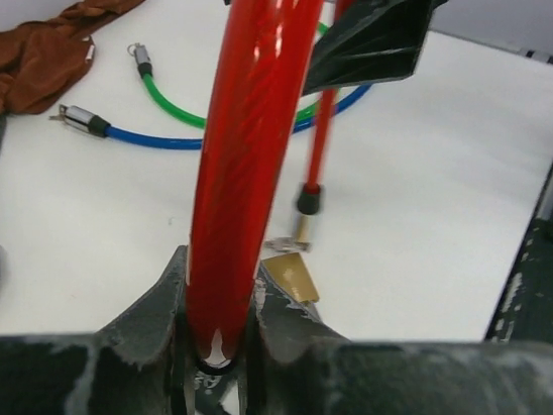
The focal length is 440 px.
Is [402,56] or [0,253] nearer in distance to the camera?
[402,56]

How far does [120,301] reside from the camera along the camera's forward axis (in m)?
0.399

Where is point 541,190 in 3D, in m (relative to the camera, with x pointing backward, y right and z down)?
(-0.504, 0.284, -0.019)

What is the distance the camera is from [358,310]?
407mm

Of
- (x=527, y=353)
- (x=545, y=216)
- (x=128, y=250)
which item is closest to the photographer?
(x=527, y=353)

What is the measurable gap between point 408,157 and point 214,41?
35.1 centimetres

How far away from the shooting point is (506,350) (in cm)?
3.7

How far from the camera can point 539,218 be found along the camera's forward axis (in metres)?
0.477

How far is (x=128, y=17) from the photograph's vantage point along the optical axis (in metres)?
0.716

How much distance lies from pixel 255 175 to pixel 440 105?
1.874 ft

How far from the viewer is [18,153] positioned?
51.4 centimetres

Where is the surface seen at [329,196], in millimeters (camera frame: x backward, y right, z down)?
(-487, 56, -12)

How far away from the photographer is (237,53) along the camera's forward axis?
0.064 m

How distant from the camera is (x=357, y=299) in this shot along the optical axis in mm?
413

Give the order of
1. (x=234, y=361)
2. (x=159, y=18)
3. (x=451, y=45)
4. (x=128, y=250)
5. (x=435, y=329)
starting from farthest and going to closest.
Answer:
(x=159, y=18) → (x=451, y=45) → (x=128, y=250) → (x=435, y=329) → (x=234, y=361)

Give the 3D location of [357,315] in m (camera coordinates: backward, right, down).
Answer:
(-0.404, 0.071, 0.097)

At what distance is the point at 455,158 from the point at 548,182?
9.6 cm

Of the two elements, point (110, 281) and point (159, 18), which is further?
point (159, 18)

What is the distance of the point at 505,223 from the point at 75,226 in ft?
1.476

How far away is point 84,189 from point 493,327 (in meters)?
0.436

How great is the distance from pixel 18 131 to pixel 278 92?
0.588 m

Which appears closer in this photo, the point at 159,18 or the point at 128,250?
the point at 128,250

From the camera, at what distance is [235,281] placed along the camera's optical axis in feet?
0.268
